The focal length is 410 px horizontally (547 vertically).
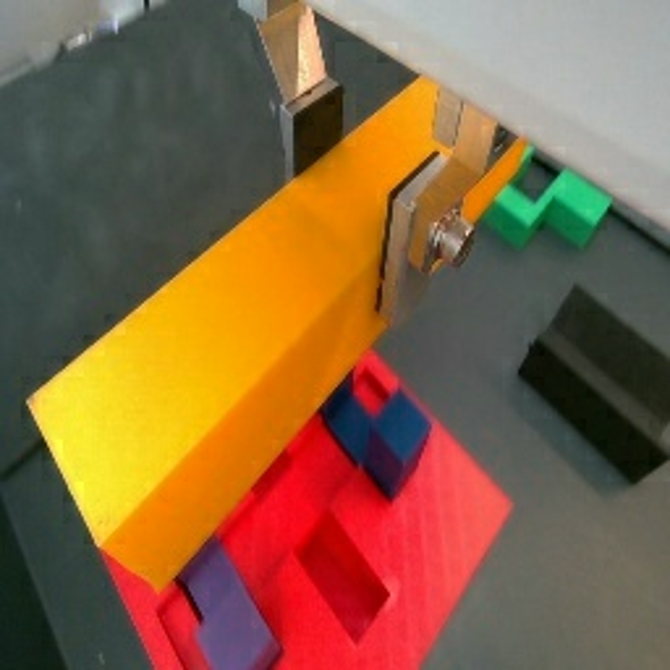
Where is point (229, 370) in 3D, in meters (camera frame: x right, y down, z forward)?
(-0.028, 0.007, 0.116)

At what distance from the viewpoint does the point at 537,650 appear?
305 mm

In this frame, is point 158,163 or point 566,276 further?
point 566,276

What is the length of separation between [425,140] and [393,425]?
0.144 m

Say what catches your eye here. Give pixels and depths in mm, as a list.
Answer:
- board [433,537]: 289 mm

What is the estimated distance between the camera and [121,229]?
394 mm

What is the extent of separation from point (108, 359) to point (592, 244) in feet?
1.739

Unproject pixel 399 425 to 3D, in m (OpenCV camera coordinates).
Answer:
(0.047, 0.043, 0.267)

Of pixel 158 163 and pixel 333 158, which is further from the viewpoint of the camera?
pixel 158 163

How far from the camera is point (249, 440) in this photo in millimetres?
127

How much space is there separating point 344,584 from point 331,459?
0.242 feet

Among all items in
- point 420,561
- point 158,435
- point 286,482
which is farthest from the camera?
point 286,482

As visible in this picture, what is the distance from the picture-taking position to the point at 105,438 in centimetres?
10.6

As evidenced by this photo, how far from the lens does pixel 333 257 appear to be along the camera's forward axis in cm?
13.6

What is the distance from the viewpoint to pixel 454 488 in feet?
0.997

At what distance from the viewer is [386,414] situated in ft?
0.887

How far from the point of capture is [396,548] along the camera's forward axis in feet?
0.939

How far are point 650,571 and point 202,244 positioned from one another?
460 millimetres
